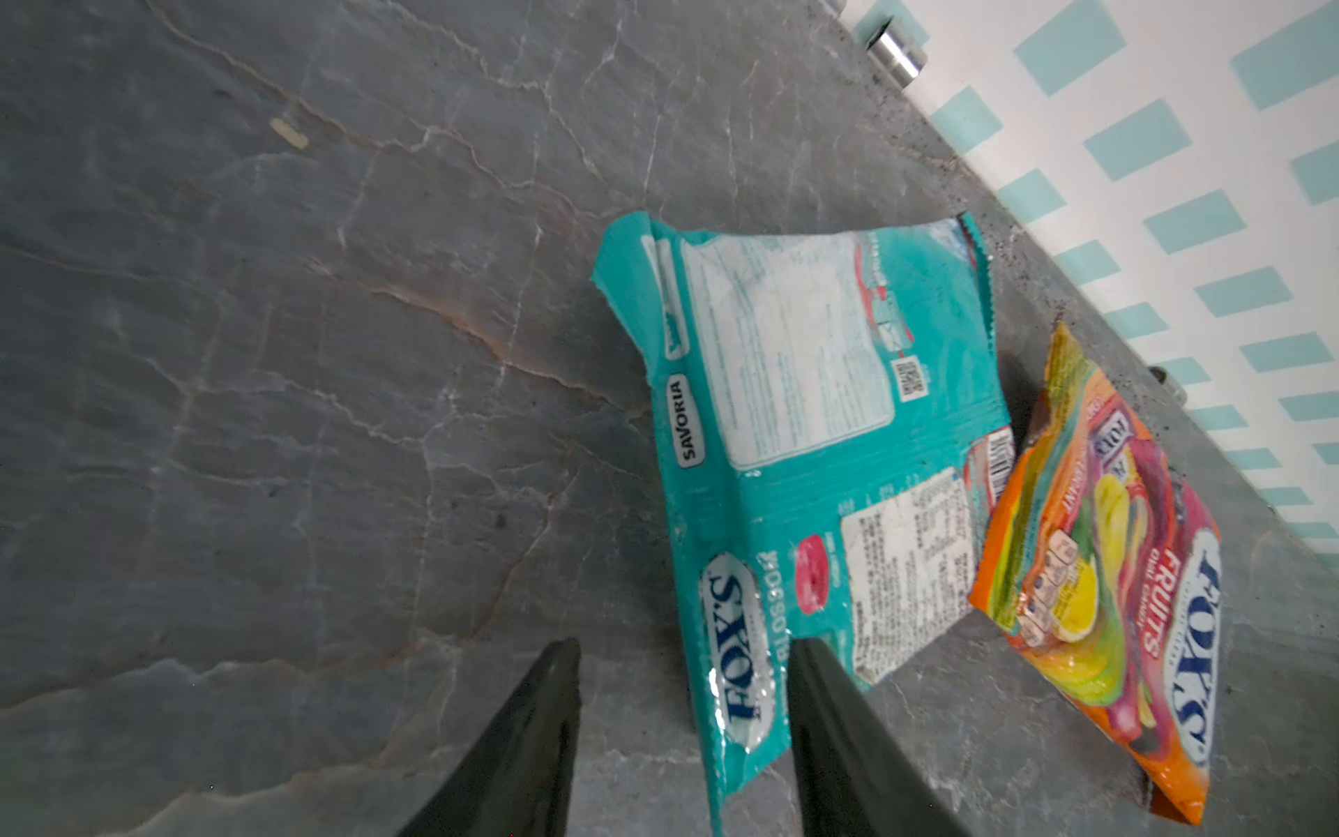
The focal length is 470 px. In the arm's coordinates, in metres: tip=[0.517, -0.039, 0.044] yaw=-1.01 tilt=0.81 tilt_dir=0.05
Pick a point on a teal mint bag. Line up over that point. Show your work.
Teal mint bag: pixel (834, 440)
Going straight down, the gripper lands at: (625, 638)
Gap right in the image ≈ 0.047 m
Gap up in the image ≈ 0.047 m
Image right, in the arm's axes = (cos(yaw), sin(yaw)) = (cos(-1.01), sin(-1.01)) = (0.532, -0.847)
Image up, in the arm's axes = (-sin(yaw), cos(yaw)) = (0.847, 0.532)
Move = gap right · image right + gap up · image up = 0.047 · (0.532, -0.847) + 0.047 · (0.847, 0.532) = (0.065, -0.015) m
Goal = tip + move = (0.517, -0.039) + (0.065, -0.015) = (0.582, -0.054) m
Length of the move = √(0.065² + (-0.015)²) = 0.067 m
Already lined up (within 0.02 m)? 0.067 ≥ 0.02, so no
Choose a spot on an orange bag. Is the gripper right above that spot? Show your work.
Orange bag: pixel (1099, 577)
Going straight down, the gripper lands at: (625, 638)
Gap right in the image ≈ 0.176 m
Gap up in the image ≈ 0.006 m
Image right, in the arm's axes = (cos(yaw), sin(yaw)) = (cos(-1.01), sin(-1.01)) = (0.532, -0.847)
Image up, in the arm's axes = (-sin(yaw), cos(yaw)) = (0.847, 0.532)
Move = gap right · image right + gap up · image up = 0.176 · (0.532, -0.847) + 0.006 · (0.847, 0.532) = (0.099, -0.146) m
Goal = tip + move = (0.517, -0.039) + (0.099, -0.146) = (0.616, -0.185) m
Length of the move = √(0.099² + (-0.146)²) = 0.176 m
Lined up (within 0.02 m)? 0.176 ≥ 0.02, so no
